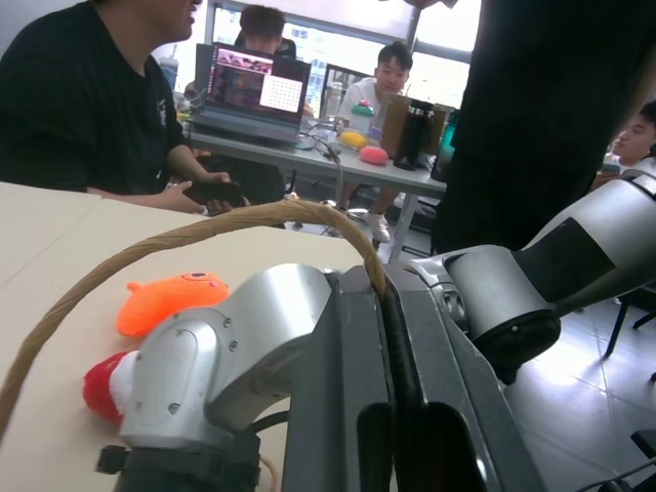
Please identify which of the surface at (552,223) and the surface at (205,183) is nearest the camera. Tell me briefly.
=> That's the surface at (552,223).
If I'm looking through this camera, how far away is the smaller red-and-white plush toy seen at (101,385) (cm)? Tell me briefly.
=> Around 29.9 cm.
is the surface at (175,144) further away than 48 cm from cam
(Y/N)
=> Y
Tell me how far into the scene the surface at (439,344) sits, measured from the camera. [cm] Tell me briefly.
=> 6.7 cm, roughly.
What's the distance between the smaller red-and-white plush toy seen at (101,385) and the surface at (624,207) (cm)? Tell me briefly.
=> About 37.1 cm apart.
